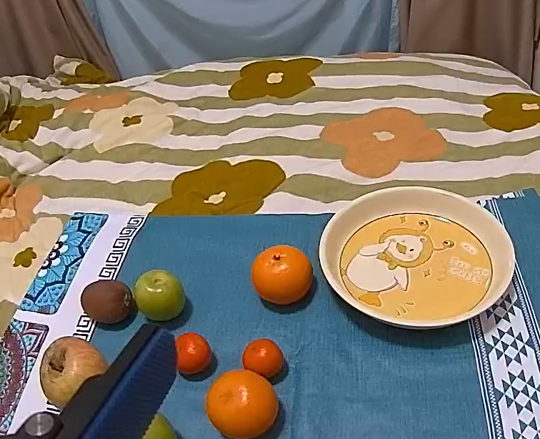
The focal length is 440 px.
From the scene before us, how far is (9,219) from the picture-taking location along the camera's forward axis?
0.983m

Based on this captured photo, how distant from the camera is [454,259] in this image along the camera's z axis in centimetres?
43.4

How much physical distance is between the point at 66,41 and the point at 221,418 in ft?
5.968

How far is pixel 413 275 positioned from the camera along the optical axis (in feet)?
1.409

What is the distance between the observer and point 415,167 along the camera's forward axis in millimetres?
886

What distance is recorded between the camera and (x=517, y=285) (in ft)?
1.296

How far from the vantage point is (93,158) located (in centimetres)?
111.7

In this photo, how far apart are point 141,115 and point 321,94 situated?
527mm

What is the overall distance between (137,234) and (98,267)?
0.069 metres

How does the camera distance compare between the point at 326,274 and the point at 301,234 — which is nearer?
the point at 326,274

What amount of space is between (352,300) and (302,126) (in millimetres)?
741

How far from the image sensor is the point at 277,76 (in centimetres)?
128.6

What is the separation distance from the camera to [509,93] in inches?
41.81

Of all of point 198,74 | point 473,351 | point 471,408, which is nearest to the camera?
point 471,408

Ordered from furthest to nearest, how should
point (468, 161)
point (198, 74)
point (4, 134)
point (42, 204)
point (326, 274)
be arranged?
point (198, 74) → point (4, 134) → point (42, 204) → point (468, 161) → point (326, 274)

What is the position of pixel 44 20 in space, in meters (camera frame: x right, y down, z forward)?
(-1.015, -0.820, 1.571)

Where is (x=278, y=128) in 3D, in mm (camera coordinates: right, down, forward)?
(17, -224, 1069)

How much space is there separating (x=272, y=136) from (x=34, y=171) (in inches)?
27.26

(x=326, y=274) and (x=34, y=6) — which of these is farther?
(x=34, y=6)

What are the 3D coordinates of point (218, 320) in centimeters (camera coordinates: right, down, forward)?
(-5.3, 10.1, 43.3)

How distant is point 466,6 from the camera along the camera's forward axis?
131.5 centimetres

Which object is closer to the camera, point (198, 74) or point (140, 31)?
point (198, 74)

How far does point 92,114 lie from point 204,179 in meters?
0.546
